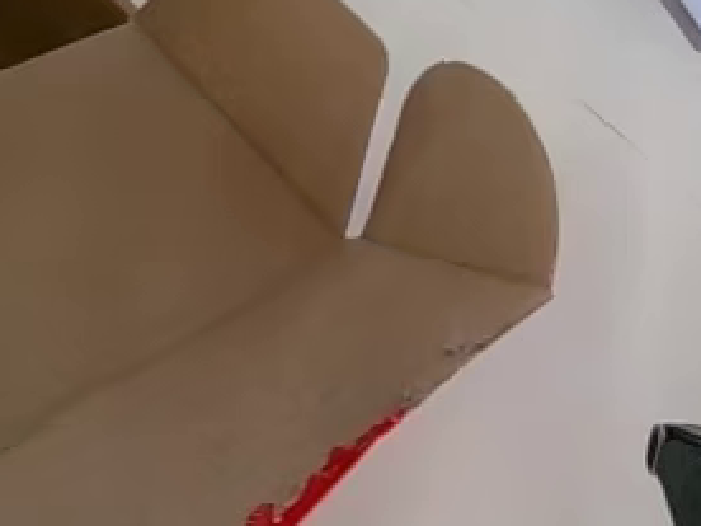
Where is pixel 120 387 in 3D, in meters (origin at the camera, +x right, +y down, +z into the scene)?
(-0.052, 0.028, 0.223)

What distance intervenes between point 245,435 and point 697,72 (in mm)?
300

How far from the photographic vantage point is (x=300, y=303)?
0.832ft

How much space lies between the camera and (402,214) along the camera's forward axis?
0.266m

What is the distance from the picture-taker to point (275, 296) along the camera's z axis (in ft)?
0.843

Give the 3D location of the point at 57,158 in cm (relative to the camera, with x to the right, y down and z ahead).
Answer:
(-7.4, -2.6, 25.1)

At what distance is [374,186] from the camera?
0.999 ft

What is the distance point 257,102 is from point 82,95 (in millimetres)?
46

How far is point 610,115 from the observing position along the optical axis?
402 millimetres

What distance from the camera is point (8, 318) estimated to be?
0.223 metres

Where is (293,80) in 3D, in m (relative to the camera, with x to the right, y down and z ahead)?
(-0.015, -0.047, 0.267)

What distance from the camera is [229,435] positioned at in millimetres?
208

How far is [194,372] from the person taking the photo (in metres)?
0.229

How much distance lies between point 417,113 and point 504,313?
0.055 metres

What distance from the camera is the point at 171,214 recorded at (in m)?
0.258
